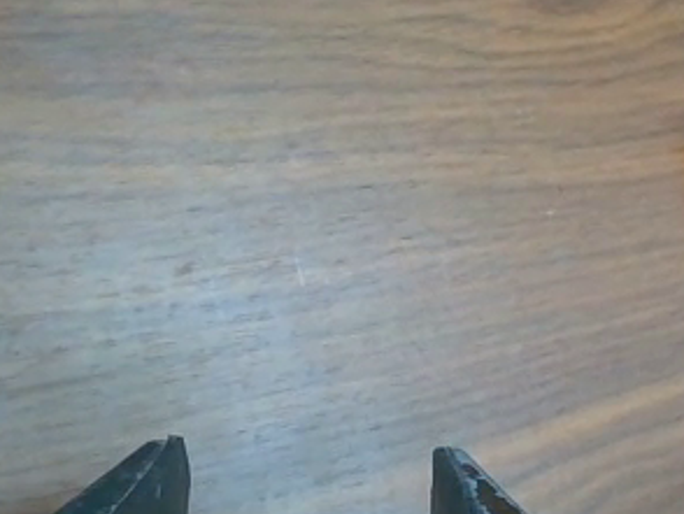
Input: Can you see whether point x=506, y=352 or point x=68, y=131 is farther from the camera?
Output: point x=506, y=352
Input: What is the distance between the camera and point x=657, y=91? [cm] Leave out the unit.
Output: 29
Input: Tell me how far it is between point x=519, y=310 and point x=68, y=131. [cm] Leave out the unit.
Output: 13
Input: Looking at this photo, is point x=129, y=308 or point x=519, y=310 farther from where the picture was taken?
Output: point x=519, y=310
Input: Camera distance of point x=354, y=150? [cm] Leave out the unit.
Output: 25
